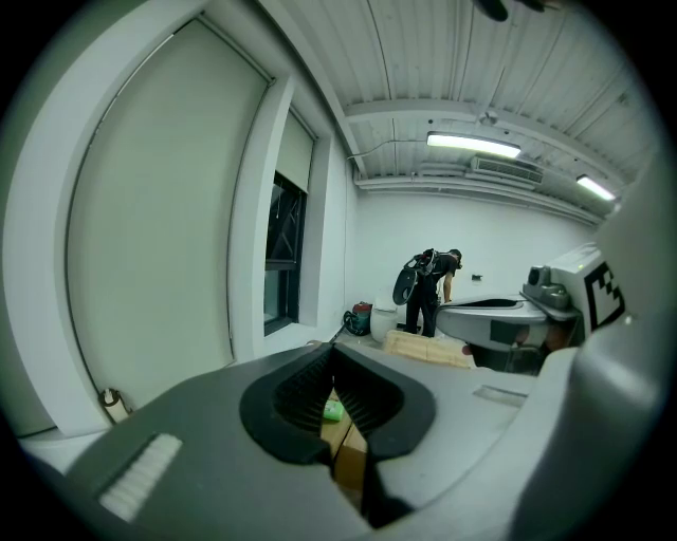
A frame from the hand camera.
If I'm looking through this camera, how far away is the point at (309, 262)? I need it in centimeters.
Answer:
The depth is 162.7 cm.
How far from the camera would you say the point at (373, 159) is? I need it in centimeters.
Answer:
The depth is 238.5 cm.
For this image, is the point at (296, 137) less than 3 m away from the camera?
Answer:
yes
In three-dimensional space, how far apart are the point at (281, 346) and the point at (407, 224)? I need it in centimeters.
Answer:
Roughly 270.4 cm.
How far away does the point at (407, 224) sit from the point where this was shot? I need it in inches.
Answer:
Approximately 106.2 in.
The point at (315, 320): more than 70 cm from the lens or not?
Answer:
yes
